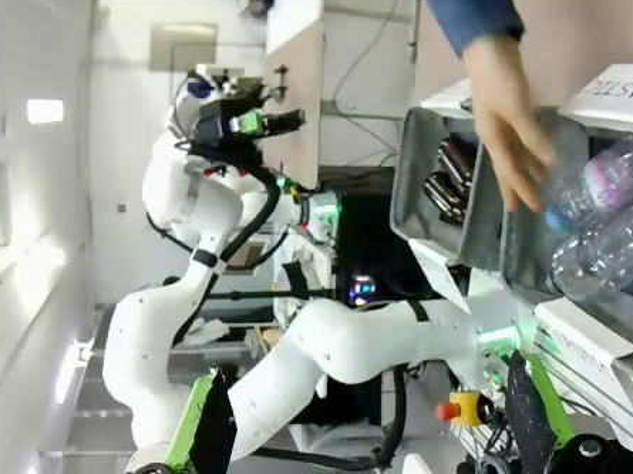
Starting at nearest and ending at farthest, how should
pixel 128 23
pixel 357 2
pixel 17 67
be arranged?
pixel 357 2 < pixel 17 67 < pixel 128 23

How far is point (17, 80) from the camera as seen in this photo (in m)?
3.570

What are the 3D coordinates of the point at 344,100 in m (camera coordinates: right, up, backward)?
(0.103, 0.509, -1.887)

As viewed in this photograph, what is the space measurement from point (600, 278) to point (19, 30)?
442.2cm

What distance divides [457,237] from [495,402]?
1.213 feet

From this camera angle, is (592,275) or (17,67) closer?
(592,275)

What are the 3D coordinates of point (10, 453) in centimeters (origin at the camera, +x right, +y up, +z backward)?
(-204.7, -139.8, -281.3)

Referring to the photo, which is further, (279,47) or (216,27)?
(216,27)

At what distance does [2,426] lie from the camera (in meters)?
2.800

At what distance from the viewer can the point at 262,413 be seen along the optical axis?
2.602ft

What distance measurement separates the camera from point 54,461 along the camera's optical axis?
3556mm

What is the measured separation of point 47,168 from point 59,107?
79.5cm

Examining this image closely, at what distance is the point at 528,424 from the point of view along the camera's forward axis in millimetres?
118

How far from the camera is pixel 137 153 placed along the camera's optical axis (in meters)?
5.677

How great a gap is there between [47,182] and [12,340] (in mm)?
1713

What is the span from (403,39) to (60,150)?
13.470 feet

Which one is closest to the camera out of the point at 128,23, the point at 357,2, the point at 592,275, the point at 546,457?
the point at 546,457

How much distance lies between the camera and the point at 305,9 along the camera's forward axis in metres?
1.757

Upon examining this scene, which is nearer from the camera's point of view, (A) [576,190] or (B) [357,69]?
(A) [576,190]

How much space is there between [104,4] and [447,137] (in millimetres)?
5673

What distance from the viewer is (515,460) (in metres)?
0.853

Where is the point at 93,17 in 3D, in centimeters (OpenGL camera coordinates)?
(-253.1, 248.8, -515.3)

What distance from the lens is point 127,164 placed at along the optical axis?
5.680 metres
